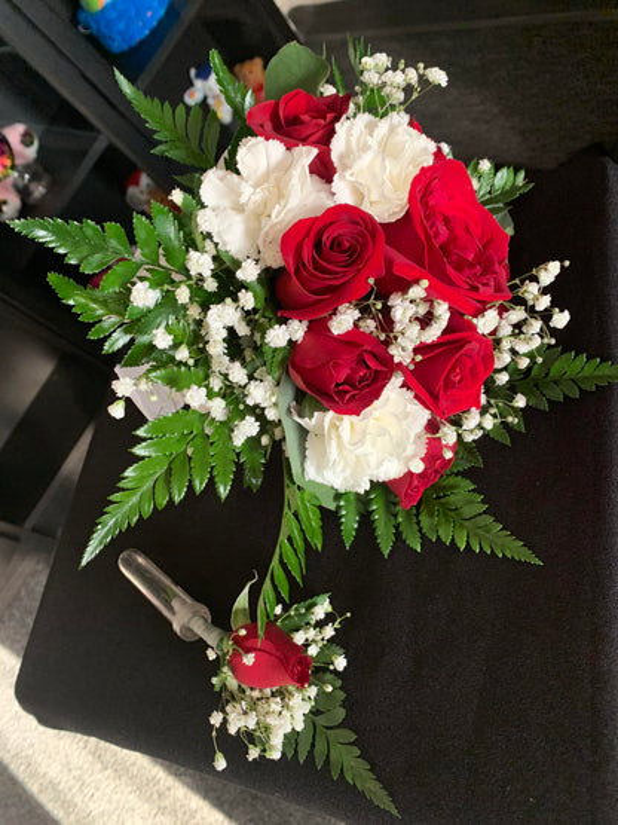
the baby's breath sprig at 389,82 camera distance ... 0.503 m.
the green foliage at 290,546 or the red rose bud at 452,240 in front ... The red rose bud.
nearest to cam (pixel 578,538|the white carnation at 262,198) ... The white carnation at 262,198.
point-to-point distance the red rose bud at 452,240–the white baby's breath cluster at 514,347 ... 0.093 m.
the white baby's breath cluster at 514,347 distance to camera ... 0.488 m.
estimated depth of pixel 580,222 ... 0.656 m.
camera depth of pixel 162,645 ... 0.652 m.
